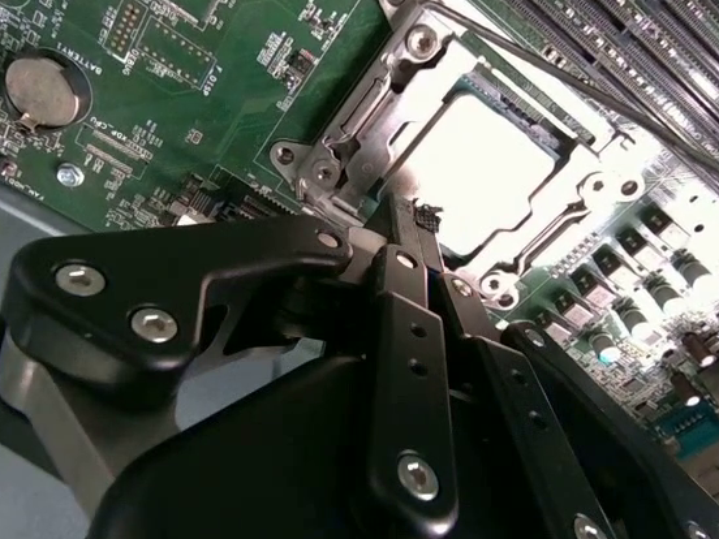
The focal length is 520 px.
Prompt: How much further away from here is the closed cpu cover seen at (379, 121) than point (495, 354)?
Response: ~4.8 cm

Prompt: What's the distance from my viewpoint to point (5, 96)?
Response: ~14.5 cm

Prompt: Quick one: depth of point (455, 180)?
Response: ~15.4 cm

Prompt: I'd like the distance from the camera to point (183, 159).
Response: ~16.1 cm

Prompt: the depth at point (637, 30)?
Response: ~13.3 cm

